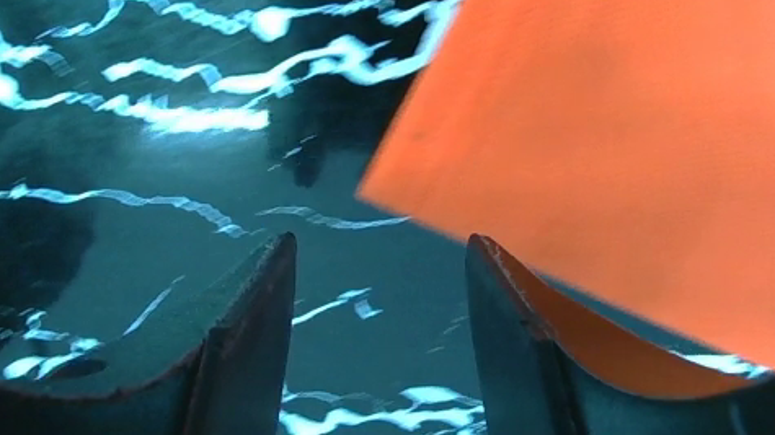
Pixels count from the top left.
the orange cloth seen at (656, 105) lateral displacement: Right 6.5 centimetres
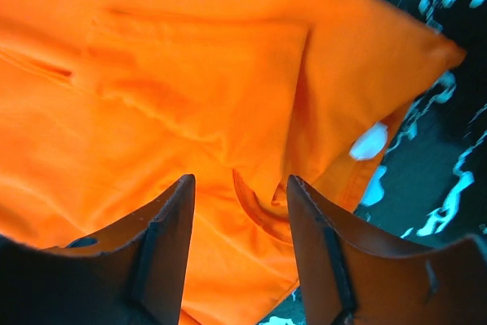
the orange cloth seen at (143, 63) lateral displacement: Left 6.9 centimetres
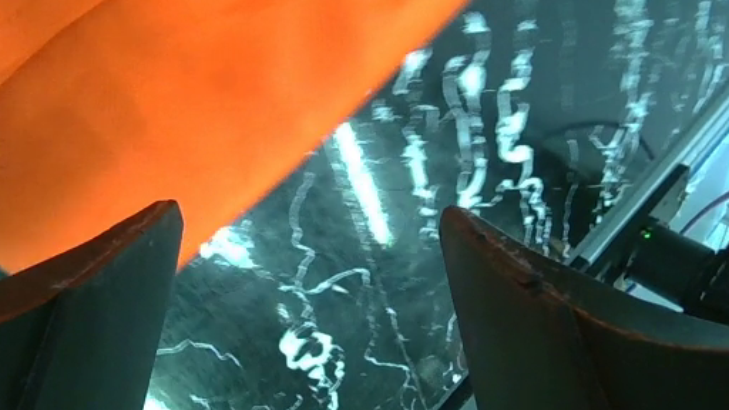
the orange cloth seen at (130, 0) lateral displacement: Left 4.9 centimetres
